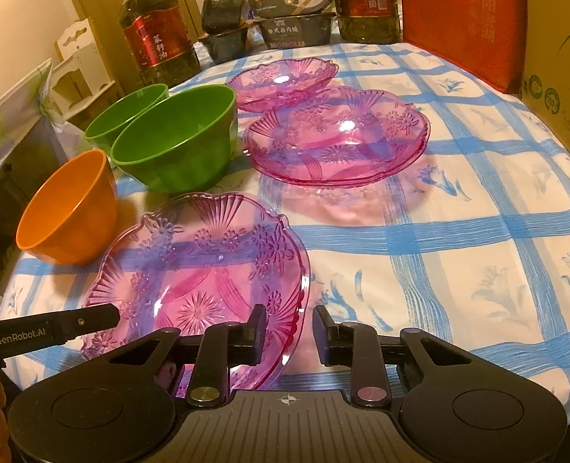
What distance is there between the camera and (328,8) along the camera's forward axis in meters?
0.49

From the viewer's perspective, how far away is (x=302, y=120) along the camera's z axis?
12.68 inches

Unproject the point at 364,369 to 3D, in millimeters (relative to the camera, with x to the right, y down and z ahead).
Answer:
(20, 35, 65)

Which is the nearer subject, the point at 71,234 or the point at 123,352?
the point at 123,352

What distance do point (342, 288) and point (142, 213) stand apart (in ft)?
0.78

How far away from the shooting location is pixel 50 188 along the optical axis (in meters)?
0.28

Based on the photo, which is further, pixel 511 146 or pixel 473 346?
pixel 511 146

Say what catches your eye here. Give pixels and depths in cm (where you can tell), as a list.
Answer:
- see-through pink plate (201, 262)
- orange bowl (68, 213)
- blue-checked tablecloth (422, 247): 20.1 cm
- white chair (75, 68): 109.8 cm

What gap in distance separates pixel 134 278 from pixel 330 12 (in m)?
0.66

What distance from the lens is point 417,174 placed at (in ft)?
0.82

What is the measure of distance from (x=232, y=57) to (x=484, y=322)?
0.73 meters

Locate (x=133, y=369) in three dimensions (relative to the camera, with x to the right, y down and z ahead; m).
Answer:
(-0.039, 0.035, 0.060)

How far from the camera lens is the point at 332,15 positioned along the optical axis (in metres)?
0.51

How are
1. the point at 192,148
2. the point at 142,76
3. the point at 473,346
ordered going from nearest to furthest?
the point at 473,346 → the point at 192,148 → the point at 142,76

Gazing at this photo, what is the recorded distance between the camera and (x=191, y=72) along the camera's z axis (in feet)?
2.01

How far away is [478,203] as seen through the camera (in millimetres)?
212

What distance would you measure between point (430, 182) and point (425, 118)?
0.210ft

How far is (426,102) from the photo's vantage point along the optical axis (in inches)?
13.01
